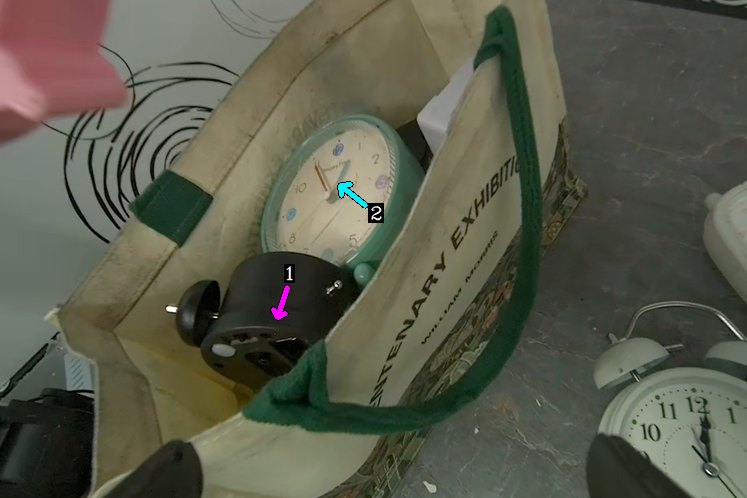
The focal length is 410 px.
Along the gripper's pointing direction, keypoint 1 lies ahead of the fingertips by 4.1 inches.
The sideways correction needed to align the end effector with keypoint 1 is 2.4 inches left.
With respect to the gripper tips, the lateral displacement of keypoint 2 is 1.6 inches left.
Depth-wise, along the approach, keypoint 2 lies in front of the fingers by 8.1 inches.
